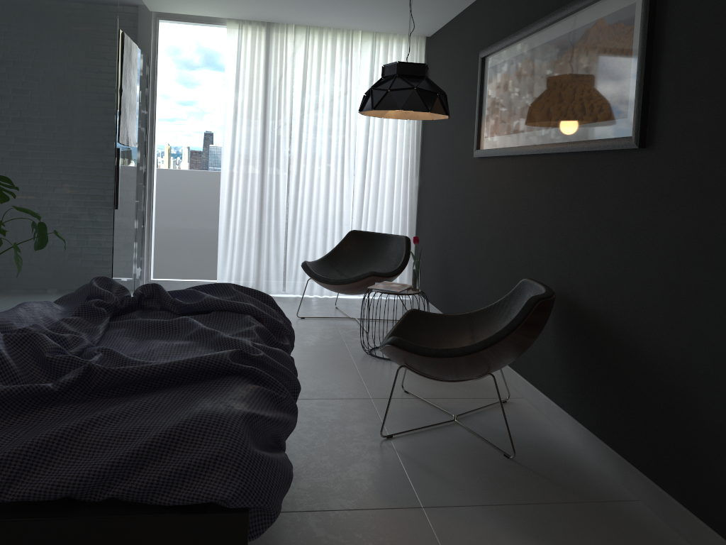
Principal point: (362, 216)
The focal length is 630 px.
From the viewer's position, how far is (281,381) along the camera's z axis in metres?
2.22

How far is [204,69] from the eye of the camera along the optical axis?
5.71 meters

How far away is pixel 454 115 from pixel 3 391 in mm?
3922

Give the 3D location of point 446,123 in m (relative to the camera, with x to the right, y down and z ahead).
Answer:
(0.69, -0.77, 5.16)

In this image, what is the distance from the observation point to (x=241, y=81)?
18.7ft

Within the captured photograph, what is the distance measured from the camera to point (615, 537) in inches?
83.2

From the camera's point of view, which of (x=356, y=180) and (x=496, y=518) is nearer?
(x=496, y=518)

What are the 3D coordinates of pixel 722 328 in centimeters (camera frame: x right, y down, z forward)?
(115, 36, 201)

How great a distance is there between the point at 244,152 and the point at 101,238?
1640 millimetres

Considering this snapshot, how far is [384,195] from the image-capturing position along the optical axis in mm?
5927

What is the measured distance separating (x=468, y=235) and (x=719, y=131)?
2493 millimetres

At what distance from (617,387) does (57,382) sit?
2085 millimetres

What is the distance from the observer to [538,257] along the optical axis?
11.0 ft

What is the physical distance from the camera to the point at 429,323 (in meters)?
3.36

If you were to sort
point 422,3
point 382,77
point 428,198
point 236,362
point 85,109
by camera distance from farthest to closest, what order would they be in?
point 428,198
point 422,3
point 85,109
point 382,77
point 236,362

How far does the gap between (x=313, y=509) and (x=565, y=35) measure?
245 cm

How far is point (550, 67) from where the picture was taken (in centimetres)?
329

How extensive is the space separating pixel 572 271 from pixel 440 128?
2.57m

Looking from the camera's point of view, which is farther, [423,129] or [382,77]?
[423,129]

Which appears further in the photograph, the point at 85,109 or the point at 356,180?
the point at 356,180

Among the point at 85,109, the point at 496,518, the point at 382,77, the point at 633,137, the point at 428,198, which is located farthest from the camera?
the point at 428,198

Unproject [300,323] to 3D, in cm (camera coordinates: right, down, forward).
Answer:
(-48, 83, 486)

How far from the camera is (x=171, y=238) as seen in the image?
578 cm
